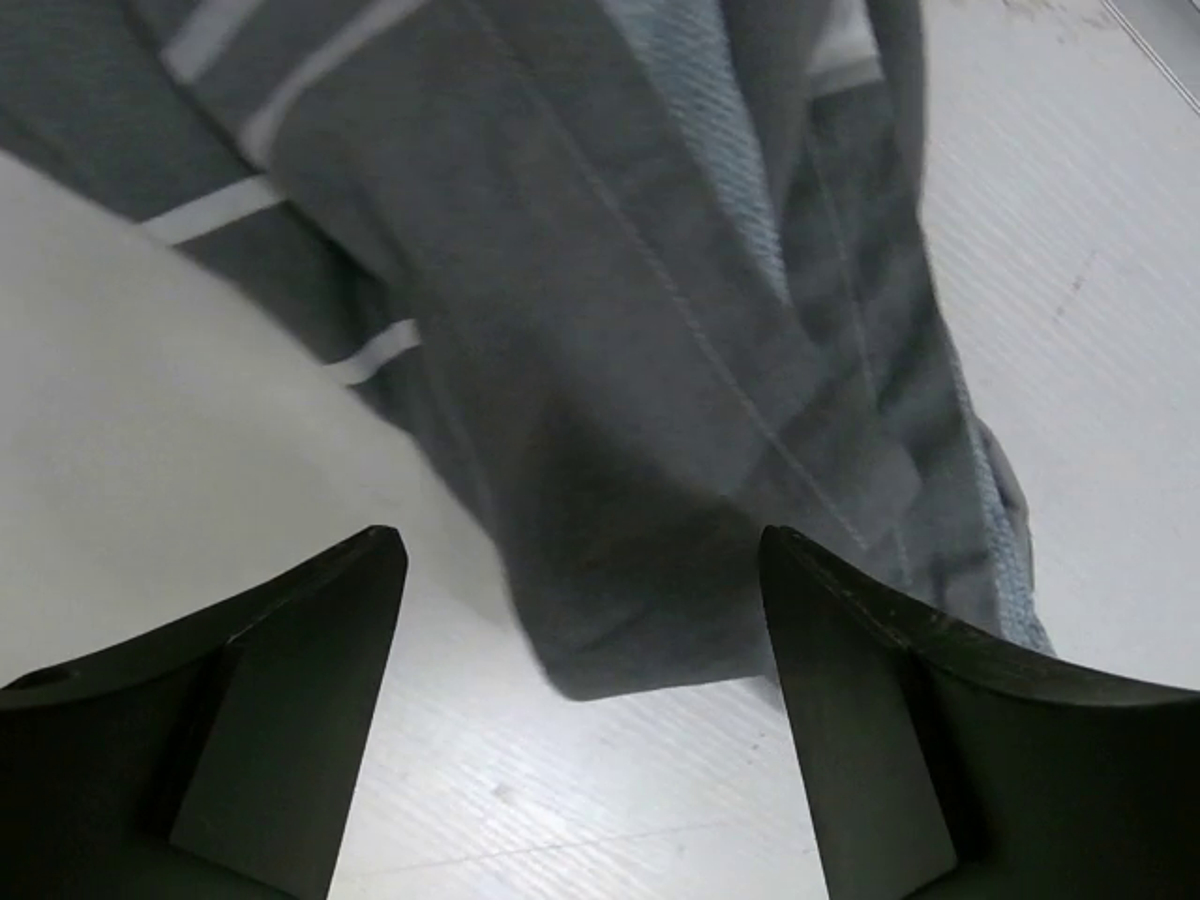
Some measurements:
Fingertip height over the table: 6 cm
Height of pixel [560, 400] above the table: 6 cm
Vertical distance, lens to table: 21 cm
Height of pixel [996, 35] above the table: 0 cm
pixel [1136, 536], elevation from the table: 0 cm
